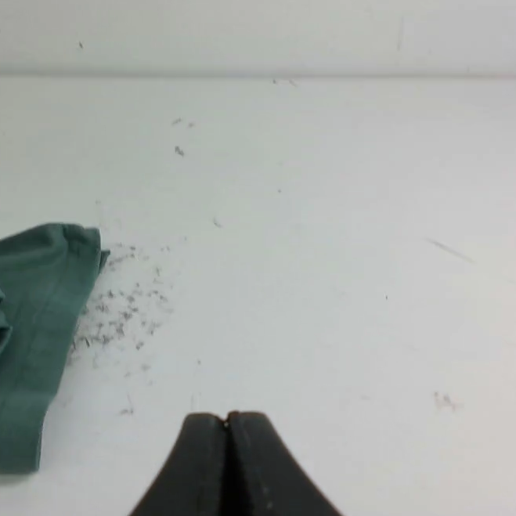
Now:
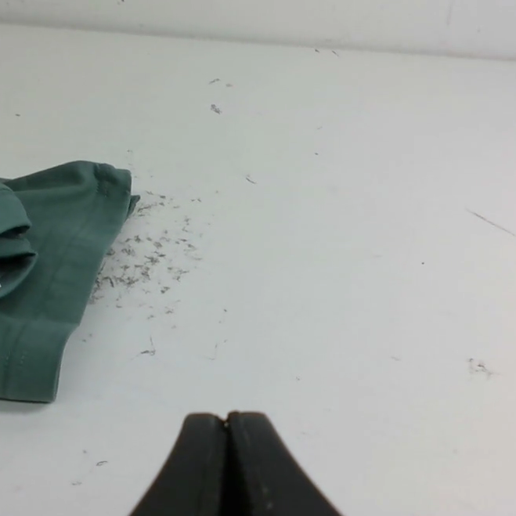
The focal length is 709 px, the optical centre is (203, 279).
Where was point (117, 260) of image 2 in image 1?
[92, 318]
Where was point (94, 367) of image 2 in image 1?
[75, 433]
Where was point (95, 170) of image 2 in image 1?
[64, 231]
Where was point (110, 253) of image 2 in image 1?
[85, 311]
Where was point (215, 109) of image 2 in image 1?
[179, 151]
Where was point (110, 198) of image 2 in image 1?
[81, 257]
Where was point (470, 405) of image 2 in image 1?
[437, 440]
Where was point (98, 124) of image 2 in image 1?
[64, 176]
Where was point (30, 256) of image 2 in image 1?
[5, 330]
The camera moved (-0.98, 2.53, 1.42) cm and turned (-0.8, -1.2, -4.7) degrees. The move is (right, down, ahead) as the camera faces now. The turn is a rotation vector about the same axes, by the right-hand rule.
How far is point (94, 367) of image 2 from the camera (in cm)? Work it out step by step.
Same point in image 1: (75, 433)
Lens distortion: small
Corrected for the turn = (75, 433) rotated by (0.8, 1.2, 4.7) degrees = (79, 412)
Parallax in y = 412 - 367 = 45 px
Pixels from centre = 412 - 279 = 133 px
Depth = (focal length × move down - pixels from centre × move ahead) / parallax = (709 × 2.53 - 133 × 1.42) / 45 = (1793.77 - 188.86) / 45 = 1604.91 / 45 = 35.7 cm
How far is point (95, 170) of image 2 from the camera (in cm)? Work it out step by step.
Same point in image 1: (64, 231)
Lens distortion: small
Corrected for the turn = (64, 231) rotated by (0.8, 1.2, 4.7) degrees = (84, 211)
Parallax in y = 211 - 170 = 41 px
Pixels from centre = 211 - 279 = -68 px
Depth = (focal length × move down - pixels from centre × move ahead) / parallax = (709 × 2.53 - (-68) × 1.42) / 41 = (1793.77 - (-96.56)) / 41 = 1890.33 / 41 = 46.1 cm
